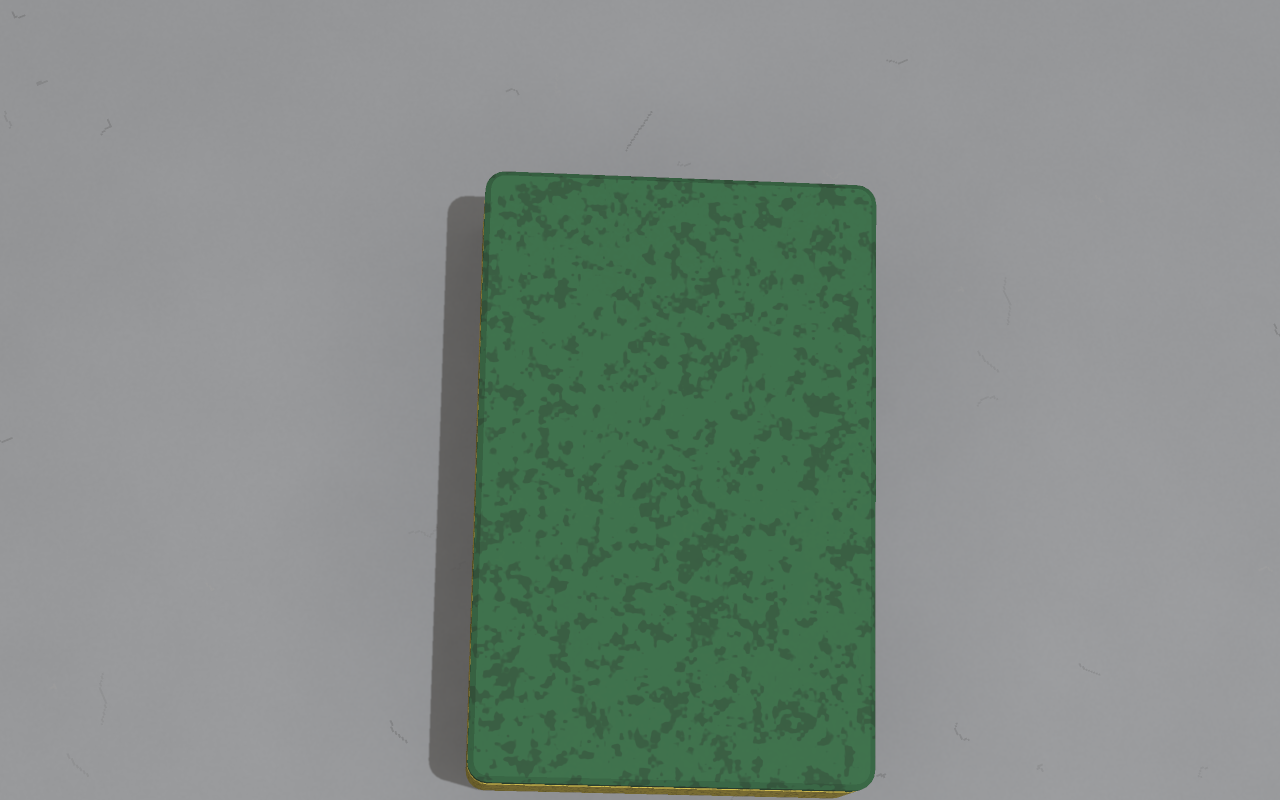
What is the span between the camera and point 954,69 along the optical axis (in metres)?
0.517

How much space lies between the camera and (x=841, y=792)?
465 mm

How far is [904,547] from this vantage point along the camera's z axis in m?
0.498

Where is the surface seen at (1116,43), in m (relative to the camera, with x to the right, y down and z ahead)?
(0.093, -0.069, 0.520)

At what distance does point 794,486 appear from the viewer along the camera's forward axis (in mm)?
467

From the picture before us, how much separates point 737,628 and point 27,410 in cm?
13.7

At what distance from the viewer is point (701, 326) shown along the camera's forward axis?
0.471 meters

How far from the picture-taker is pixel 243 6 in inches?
20.01

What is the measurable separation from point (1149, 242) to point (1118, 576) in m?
0.065

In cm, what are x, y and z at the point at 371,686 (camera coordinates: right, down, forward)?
(-4.9, 5.2, 48.5)

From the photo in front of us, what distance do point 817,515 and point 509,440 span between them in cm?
5.5

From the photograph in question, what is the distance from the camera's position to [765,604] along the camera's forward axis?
1.518 ft

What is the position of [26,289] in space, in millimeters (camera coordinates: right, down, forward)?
(-113, -20, 495)

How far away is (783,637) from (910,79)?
0.119 m

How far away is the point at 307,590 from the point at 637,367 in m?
0.075

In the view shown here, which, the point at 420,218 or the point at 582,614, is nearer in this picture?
the point at 582,614

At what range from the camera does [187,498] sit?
19.27 inches

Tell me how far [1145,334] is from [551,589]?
130 millimetres

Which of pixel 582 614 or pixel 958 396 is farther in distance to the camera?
pixel 958 396

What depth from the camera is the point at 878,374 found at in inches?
19.83
